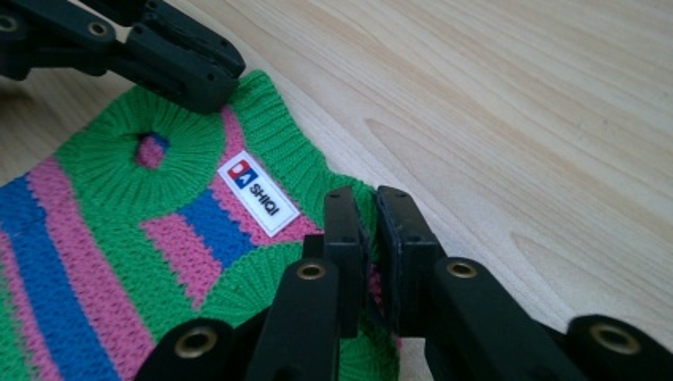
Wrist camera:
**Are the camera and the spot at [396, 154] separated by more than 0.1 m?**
yes

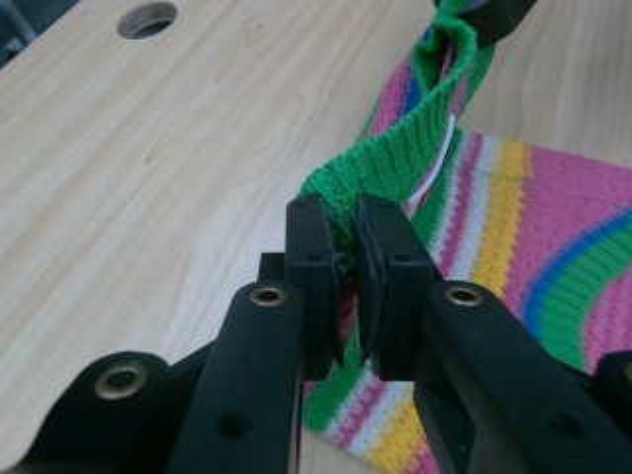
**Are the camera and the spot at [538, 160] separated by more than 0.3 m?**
no

